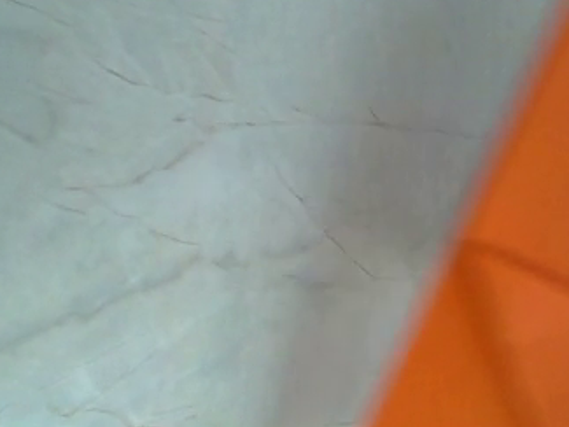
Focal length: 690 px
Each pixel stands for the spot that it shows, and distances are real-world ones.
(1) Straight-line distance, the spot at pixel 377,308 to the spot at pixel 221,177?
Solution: About 3.2 inches
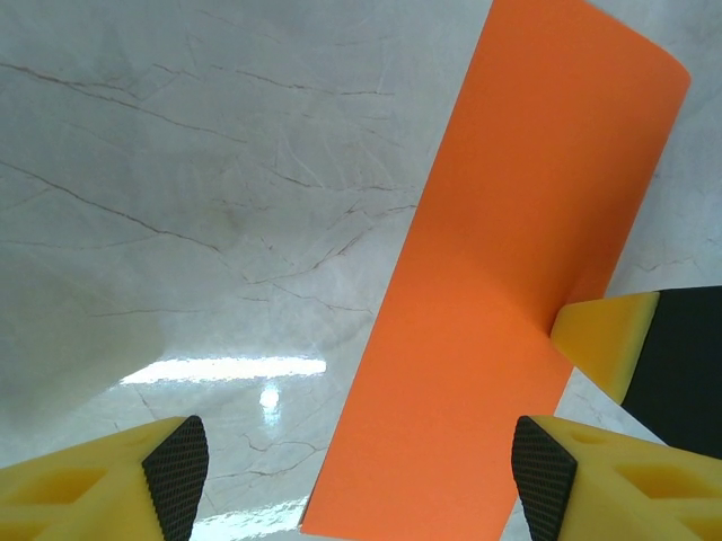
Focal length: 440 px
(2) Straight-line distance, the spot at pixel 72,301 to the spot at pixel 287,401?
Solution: About 2.6 inches
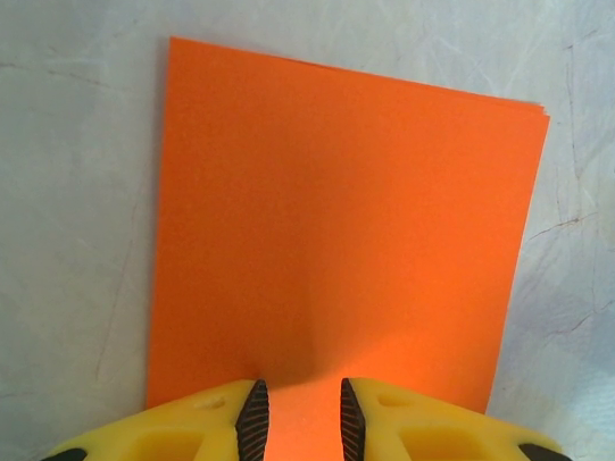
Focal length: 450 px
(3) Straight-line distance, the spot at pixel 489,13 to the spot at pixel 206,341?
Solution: About 3.4 inches
